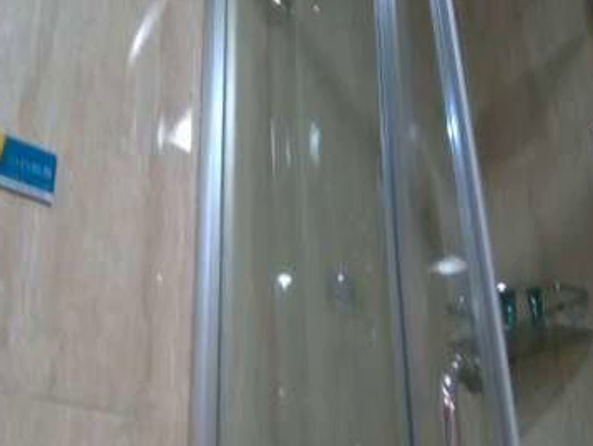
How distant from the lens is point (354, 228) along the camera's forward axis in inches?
24.46

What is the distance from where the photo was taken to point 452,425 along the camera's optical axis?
17.89 inches

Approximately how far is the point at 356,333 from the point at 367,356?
0.028 meters

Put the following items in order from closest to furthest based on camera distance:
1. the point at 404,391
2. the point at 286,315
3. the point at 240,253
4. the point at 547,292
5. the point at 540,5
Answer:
the point at 404,391 < the point at 286,315 < the point at 240,253 < the point at 547,292 < the point at 540,5

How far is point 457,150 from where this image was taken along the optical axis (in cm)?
55.2

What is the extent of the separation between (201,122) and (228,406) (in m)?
0.394

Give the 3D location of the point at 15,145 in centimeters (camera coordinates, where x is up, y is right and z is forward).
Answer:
(7.9, -38.6, 73.9)

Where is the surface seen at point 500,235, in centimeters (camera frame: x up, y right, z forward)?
(-2.5, 50.6, 136.7)

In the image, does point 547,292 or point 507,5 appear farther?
point 507,5

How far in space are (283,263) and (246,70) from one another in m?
0.370

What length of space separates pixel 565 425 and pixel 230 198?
0.805 metres

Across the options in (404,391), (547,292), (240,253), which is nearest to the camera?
(404,391)

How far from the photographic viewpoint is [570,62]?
1.364m

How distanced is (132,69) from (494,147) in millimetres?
982

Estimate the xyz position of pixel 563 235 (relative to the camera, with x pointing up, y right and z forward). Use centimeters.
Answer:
(-2.3, 60.8, 125.7)

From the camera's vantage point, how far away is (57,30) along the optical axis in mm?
837

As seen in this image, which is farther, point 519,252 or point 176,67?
point 519,252

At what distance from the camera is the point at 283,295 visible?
2.316 feet

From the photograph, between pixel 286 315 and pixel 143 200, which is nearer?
pixel 286 315

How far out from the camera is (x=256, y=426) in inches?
26.65

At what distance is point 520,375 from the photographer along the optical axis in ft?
4.031

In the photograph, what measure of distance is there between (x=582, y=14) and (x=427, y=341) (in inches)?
44.55

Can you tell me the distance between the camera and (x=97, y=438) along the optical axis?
26.77 inches
